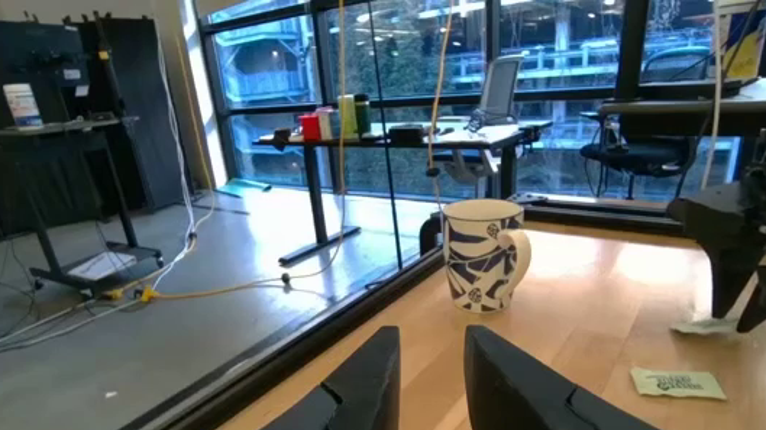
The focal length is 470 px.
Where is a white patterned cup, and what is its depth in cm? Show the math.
Location: (487, 246)
Opposite edges: (487, 200), (487, 312)
Size in the image = 312 − 200 = 112 px
Real size ≈ 12.1 cm
Depth = focal length × real size ÷ size in the image = 470 × 12.1 ÷ 112 = 50.8 cm
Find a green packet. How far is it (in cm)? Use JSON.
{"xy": [681, 384], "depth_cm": 38.2}
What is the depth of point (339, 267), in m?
2.881
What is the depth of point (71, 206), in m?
3.572
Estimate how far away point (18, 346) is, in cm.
229.6
